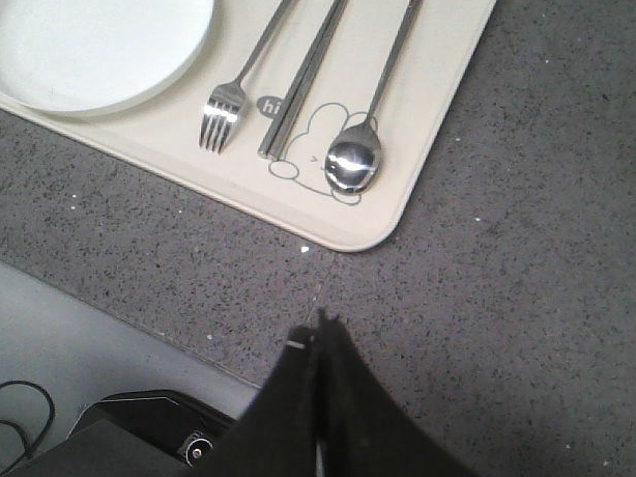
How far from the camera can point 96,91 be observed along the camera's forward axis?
369mm

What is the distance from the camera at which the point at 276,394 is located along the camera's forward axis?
0.08m

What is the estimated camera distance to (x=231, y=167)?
13.70 inches

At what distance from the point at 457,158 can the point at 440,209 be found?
0.04 m

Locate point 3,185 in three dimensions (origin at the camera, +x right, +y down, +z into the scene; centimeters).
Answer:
(-21.5, -3.7, 34.9)

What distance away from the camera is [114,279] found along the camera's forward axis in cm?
32.3

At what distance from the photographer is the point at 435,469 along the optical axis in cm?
6.4

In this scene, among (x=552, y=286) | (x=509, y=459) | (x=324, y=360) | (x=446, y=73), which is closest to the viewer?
(x=324, y=360)

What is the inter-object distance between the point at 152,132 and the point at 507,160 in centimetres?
24.5

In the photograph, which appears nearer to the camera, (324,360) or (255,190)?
(324,360)

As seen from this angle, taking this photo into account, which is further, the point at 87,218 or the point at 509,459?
the point at 87,218

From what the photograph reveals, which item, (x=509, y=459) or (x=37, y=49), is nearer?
(x=509, y=459)

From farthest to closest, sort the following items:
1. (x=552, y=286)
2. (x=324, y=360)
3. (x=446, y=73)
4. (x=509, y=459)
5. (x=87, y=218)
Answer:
(x=446, y=73) → (x=87, y=218) → (x=552, y=286) → (x=509, y=459) → (x=324, y=360)

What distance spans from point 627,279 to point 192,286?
0.26 meters

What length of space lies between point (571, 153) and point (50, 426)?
1.12 metres

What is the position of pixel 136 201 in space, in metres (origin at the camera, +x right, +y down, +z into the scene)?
(-0.122, -0.025, 0.342)

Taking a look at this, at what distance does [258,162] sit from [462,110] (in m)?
0.15

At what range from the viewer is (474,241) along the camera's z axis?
1.063 ft

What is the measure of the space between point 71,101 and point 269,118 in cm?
14.4

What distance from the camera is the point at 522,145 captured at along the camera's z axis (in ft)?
1.14

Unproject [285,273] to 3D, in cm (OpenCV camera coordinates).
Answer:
(-2.1, 2.2, 32.1)

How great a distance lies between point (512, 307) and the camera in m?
0.31

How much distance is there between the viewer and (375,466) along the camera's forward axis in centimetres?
6.5
